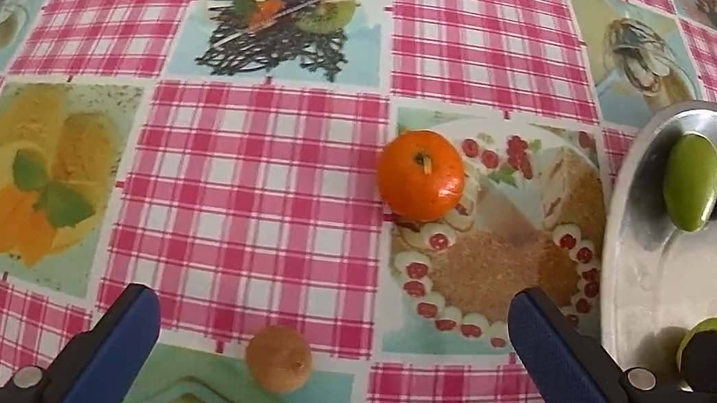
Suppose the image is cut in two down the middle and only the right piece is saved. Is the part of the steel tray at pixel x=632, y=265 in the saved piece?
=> yes
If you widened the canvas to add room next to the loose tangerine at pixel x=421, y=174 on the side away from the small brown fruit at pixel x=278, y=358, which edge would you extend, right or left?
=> right
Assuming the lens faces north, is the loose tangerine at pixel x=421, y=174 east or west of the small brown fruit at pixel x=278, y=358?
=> east
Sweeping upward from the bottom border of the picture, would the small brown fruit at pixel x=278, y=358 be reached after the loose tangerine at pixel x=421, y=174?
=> no
